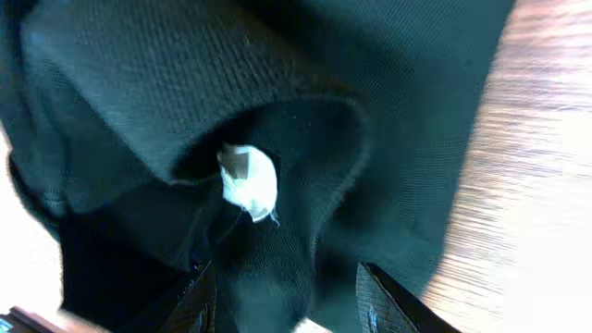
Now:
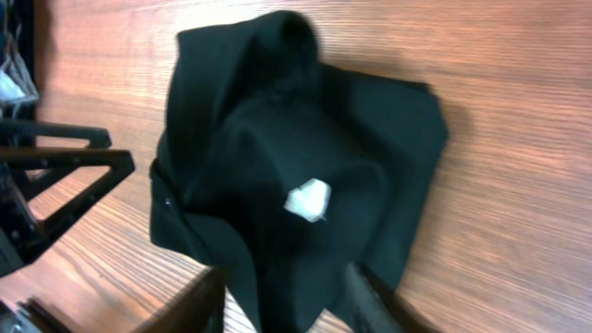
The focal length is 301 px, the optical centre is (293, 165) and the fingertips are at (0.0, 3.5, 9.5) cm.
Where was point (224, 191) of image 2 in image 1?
[107, 184]
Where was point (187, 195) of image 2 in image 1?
[56, 205]
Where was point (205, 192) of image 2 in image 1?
[80, 193]
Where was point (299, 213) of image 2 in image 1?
[240, 205]
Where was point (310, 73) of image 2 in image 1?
out of view
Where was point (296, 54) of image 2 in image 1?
out of view
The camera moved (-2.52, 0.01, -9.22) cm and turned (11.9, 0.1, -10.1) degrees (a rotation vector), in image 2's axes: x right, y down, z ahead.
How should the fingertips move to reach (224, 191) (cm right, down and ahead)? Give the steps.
Match in image 1: (107, 184)
Lens distortion: small
Without the rotation = (107, 184) rotated by (-11.9, -0.1, 10.1) degrees = (96, 214)
Shift in x = 96 − 224 = -128 px
Pixels from centre = 96 − 293 = -197 px
Depth = (focal length × move right − pixels from centre × move ahead) ÷ shift = (301 × (-2.52) − (-197) × (-9.22)) ÷ (-128) = (-758.52 − 1816.34) ÷ (-128) = -2574.86 ÷ (-128) = 20.1 cm
Right of the camera = (x − centre x) × depth ÷ focal length = (224 − 293) × 20.1 ÷ 301 = -4.6 cm
Down from the camera = (y − centre y) × depth ÷ focal length = (191 − 165) × 20.1 ÷ 301 = 1.7 cm
Offset = (right, down, depth) − fingertips = (-4.6, 1.7, 20.1) − (0.0, 3.5, 9.5) = (-4.6, -1.8, 10.6) cm
If I closed now, would that point be between the fingertips? no
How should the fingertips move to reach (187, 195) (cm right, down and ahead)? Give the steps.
Match in image 1: (56, 205)
Lens distortion: small
Without the rotation = (56, 205) rotated by (-11.9, -0.1, 10.1) degrees = (38, 226)
Shift in x = 38 − 187 = -149 px
Pixels from centre = 38 − 293 = -255 px
Depth = (focal length × move right − pixels from centre × move ahead) ÷ shift = (301 × (-2.52) − (-255) × (-9.22)) ÷ (-149) = (-758.52 − 2351.1) ÷ (-149) = -3109.62 ÷ (-149) = 20.9 cm
Right of the camera = (x − centre x) × depth ÷ focal length = (187 − 293) × 20.9 ÷ 301 = -7.4 cm
Down from the camera = (y − centre y) × depth ÷ focal length = (195 − 165) × 20.9 ÷ 301 = 2.1 cm
Offset = (right, down, depth) − fingertips = (-7.4, 2.1, 20.9) − (0.0, 3.5, 9.5) = (-7.4, -1.4, 11.4) cm
If I closed now, would that point be between the fingertips? no
